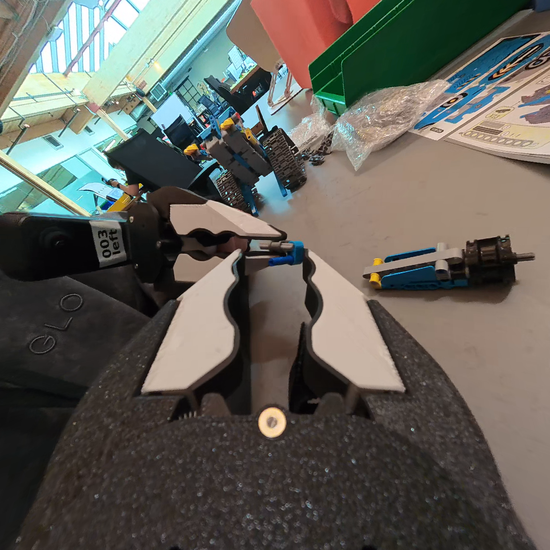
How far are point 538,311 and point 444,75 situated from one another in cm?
40.1

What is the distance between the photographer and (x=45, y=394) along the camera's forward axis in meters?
0.22

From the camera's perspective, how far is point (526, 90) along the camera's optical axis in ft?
0.76

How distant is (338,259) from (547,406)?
0.565 feet

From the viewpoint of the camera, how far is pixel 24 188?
4.46m

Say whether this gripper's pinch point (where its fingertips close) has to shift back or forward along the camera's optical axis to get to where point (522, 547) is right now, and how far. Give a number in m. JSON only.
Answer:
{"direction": "back", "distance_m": 0.113}

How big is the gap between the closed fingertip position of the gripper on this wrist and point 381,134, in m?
0.26

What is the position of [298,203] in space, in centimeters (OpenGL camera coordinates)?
(3.9, 11.7, -37.7)

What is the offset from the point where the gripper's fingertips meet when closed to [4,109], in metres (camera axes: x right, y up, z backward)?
(-4.365, 2.654, -3.571)

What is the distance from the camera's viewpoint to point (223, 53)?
4947mm

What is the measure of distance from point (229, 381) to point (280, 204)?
0.38m

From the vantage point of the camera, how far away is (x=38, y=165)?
4.73m

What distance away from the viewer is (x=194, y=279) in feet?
0.61

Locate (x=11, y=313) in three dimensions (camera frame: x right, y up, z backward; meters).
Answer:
(-0.264, -0.038, -0.231)

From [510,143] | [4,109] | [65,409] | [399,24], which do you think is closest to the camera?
[510,143]

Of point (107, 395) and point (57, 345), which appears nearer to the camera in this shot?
point (107, 395)

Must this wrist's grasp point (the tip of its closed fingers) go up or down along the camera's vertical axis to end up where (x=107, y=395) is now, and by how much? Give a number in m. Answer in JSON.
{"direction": "down", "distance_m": 0.047}

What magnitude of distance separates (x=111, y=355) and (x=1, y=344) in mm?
90

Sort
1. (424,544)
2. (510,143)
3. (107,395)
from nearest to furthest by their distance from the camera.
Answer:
1. (424,544)
2. (107,395)
3. (510,143)

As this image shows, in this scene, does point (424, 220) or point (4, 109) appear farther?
point (4, 109)

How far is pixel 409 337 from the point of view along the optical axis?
0.252 feet

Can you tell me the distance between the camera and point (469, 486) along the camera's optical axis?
45 mm

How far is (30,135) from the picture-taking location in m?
4.79

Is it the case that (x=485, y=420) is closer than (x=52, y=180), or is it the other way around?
(x=485, y=420)

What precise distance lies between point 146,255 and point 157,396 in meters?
0.18

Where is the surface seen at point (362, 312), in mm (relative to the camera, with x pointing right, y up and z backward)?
(33, -14, -87)

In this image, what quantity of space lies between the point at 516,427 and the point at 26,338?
0.38m
